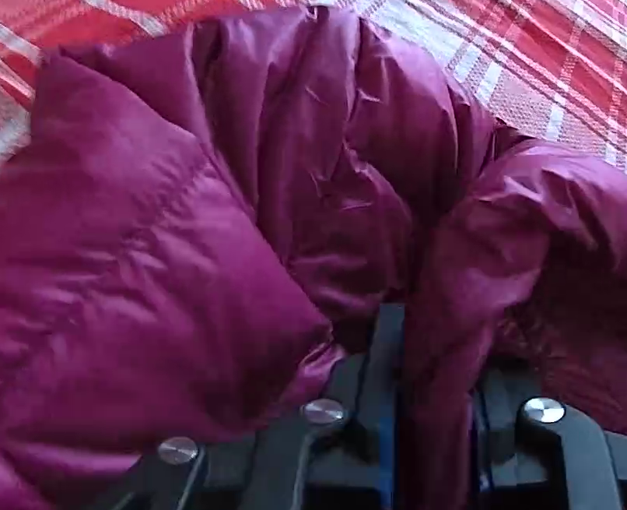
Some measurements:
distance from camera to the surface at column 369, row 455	0.072 metres
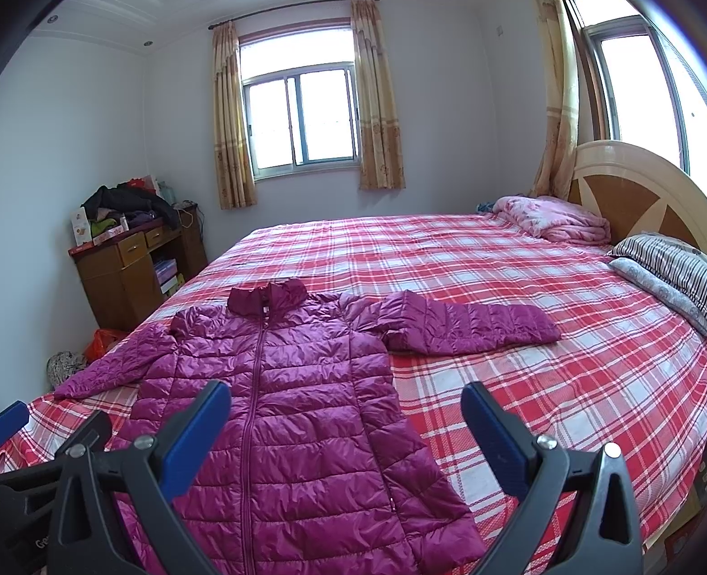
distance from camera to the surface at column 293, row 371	0.363 metres
